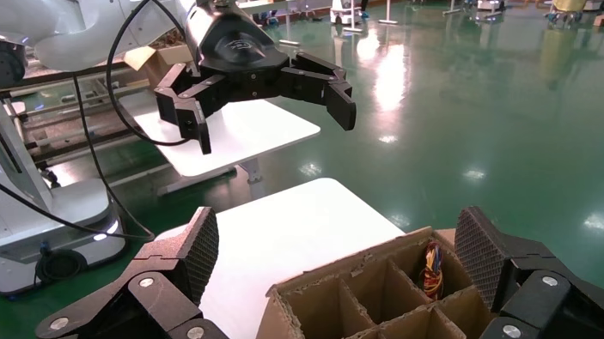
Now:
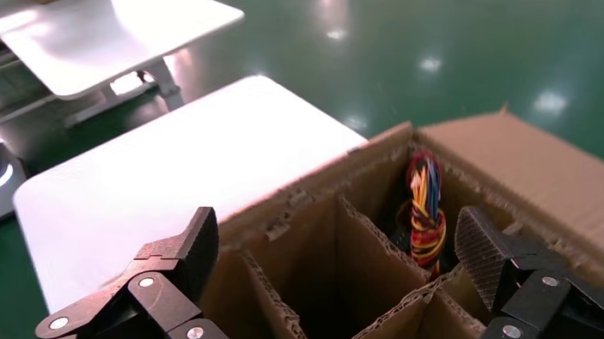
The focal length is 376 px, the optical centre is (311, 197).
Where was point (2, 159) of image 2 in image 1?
[112, 215]
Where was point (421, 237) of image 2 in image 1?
[429, 281]
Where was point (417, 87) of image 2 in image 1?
[457, 195]
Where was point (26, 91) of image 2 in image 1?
[128, 163]
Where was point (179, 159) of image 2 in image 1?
[268, 232]
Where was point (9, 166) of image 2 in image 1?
[116, 221]
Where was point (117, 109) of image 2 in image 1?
[197, 185]
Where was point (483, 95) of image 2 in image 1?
[517, 209]
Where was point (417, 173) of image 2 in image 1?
[430, 251]
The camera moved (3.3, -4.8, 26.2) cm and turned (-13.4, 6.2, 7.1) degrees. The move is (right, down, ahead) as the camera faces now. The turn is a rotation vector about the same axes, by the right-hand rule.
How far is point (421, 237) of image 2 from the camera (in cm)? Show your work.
Match in image 1: (429, 281)
Lens distortion: small
Without the rotation = (429, 281) rotated by (13.4, -6.2, -7.1) degrees = (387, 179)
Disparity in y = 179 - 237 = -58 px
Pixels from centre = 179 - 197 = -18 px
Depth = (focal length * move down - pixels from centre * move ahead) / disparity = (376 * (-4.8) - (-18) * 26.2) / (-58) = (-1804.8 - (-471.6)) / (-58) = -1333.2 / (-58) = 23.0 cm
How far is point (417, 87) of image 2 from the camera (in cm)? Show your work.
Match in image 1: (457, 195)
Lens distortion: small
Without the rotation = (457, 195) rotated by (13.4, -6.2, -7.1) degrees = (409, 91)
Disparity in x = 409 - 417 = -8 px, too small to triangulate
Estimated depth: about 191.1 cm
